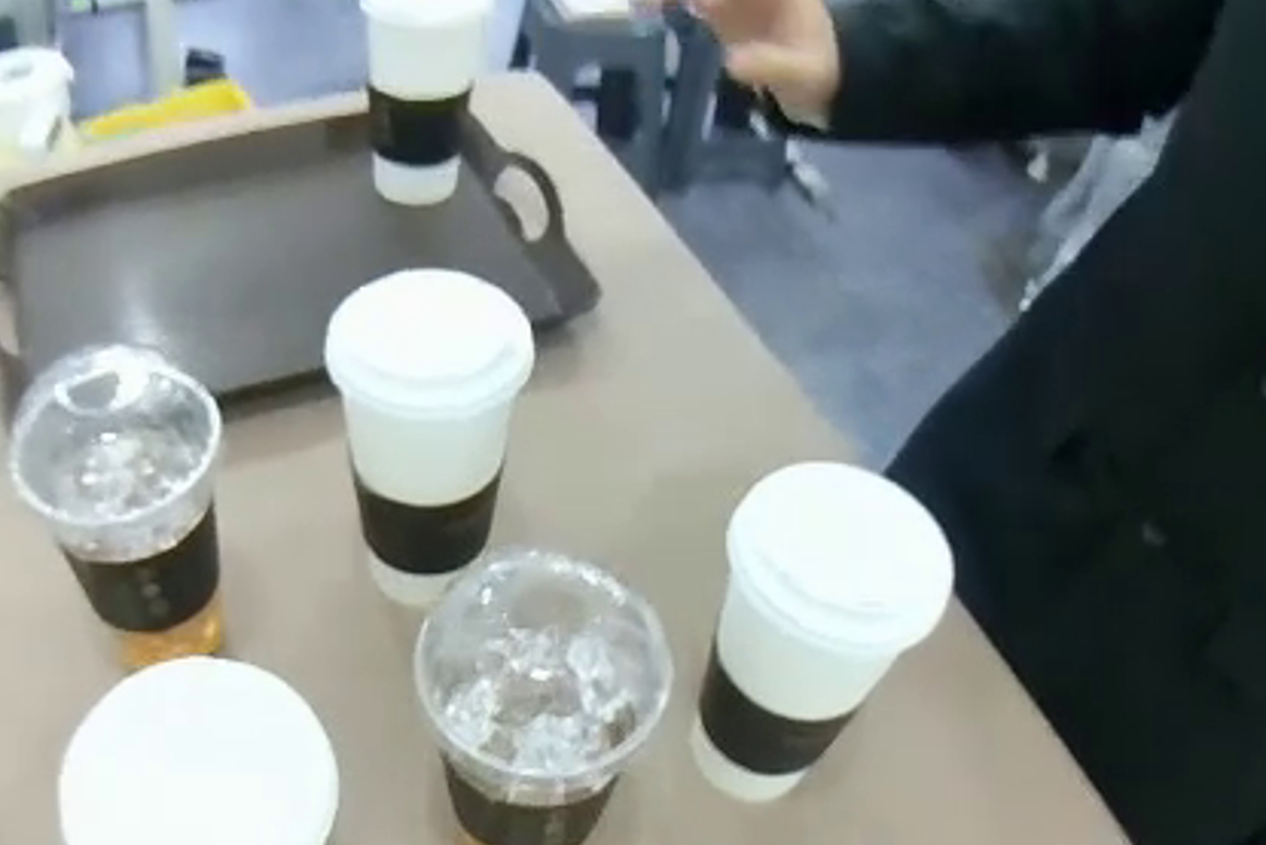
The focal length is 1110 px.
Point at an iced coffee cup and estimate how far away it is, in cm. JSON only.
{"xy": [538, 654], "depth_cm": 38.3}
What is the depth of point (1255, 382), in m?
0.475
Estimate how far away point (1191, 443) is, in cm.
51.9
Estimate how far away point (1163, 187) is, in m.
0.518
